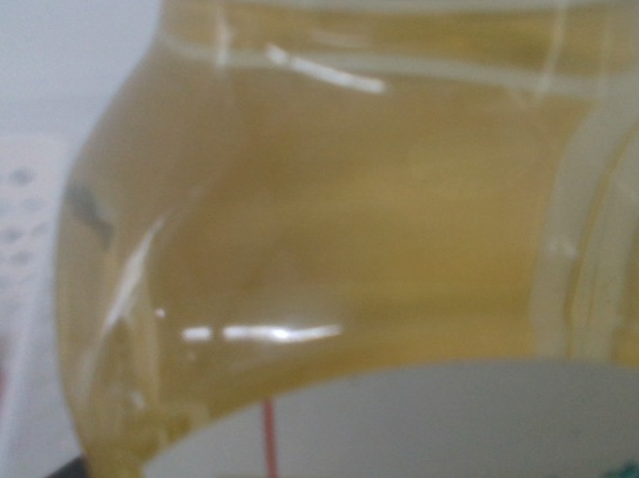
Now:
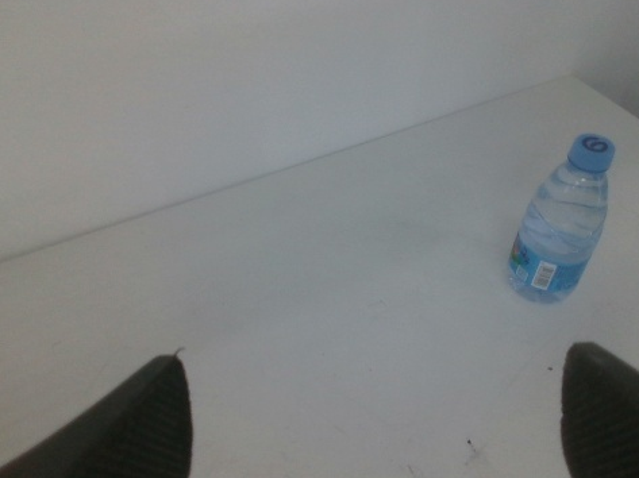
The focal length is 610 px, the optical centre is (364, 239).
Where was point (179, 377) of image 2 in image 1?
on the gripper
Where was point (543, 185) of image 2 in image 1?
out of view
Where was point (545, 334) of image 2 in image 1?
out of view
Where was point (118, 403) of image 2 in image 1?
on the gripper
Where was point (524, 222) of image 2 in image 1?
out of view
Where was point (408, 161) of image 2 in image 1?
out of view
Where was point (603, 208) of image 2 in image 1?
out of view
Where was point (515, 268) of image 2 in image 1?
out of view
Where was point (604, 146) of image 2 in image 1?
out of view
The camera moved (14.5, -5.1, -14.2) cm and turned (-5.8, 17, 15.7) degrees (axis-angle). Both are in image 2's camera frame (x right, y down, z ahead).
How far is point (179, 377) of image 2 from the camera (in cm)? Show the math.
In image 1: it moves with the camera, so can't triangulate
Estimated depth ≈ 10.8 cm
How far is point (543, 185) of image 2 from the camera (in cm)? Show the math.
In image 1: out of view, so can't triangulate
Estimated depth ≈ 50.2 cm
